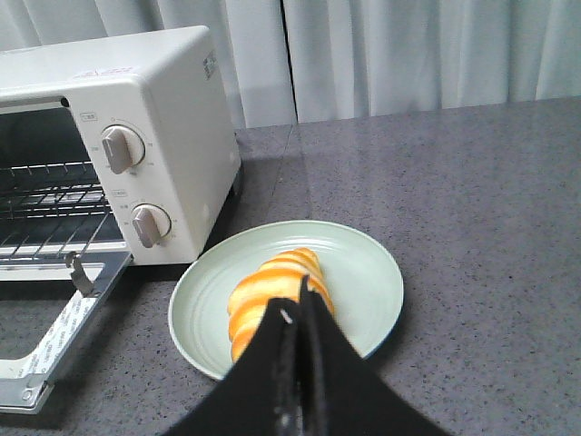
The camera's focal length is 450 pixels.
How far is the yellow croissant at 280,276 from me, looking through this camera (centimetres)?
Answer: 33.3 cm
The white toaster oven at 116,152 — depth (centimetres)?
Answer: 34.9 cm
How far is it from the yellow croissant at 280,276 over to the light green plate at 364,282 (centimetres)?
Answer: 9.8 cm
